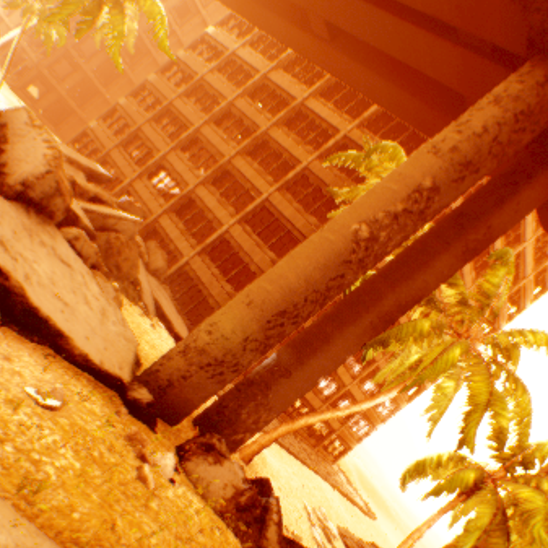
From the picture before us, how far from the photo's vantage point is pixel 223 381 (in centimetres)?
1354

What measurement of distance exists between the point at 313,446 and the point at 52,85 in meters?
41.3

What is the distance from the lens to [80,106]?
2230 inches

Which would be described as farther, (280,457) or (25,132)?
(280,457)

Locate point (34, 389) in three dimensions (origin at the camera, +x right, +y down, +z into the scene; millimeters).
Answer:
(-3798, 1917, 8469)

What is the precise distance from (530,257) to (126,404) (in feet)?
131

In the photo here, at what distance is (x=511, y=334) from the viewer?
15842mm

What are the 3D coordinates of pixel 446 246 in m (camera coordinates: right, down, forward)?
(5.13, -0.71, 15.42)

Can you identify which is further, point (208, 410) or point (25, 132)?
point (208, 410)

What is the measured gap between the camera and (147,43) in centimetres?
5641

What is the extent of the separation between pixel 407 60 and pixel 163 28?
11898 mm

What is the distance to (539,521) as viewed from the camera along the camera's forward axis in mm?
11077

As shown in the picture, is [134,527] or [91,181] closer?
[134,527]

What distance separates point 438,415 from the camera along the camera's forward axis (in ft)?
57.8

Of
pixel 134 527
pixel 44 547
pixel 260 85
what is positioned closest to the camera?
pixel 44 547

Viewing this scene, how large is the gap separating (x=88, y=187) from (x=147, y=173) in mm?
18624

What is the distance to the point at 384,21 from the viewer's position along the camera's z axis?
23050mm

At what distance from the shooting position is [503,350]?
644 inches

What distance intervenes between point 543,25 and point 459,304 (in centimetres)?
800

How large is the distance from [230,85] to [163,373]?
32.2 meters

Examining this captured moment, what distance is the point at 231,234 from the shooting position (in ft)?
105

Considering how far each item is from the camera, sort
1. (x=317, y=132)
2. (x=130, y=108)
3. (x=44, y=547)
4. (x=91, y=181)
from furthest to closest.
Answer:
1. (x=130, y=108)
2. (x=317, y=132)
3. (x=91, y=181)
4. (x=44, y=547)

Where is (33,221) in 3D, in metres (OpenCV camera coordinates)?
(-5.13, -0.96, 12.14)
